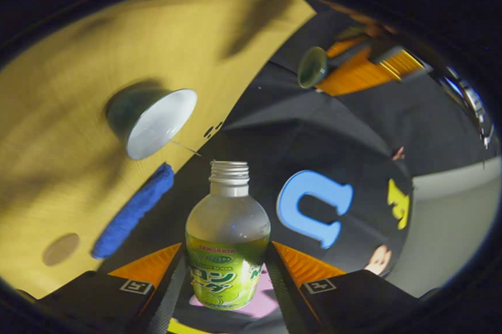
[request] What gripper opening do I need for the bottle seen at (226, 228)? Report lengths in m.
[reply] 0.058 meters.
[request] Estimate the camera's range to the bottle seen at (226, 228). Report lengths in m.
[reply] 0.110 meters.
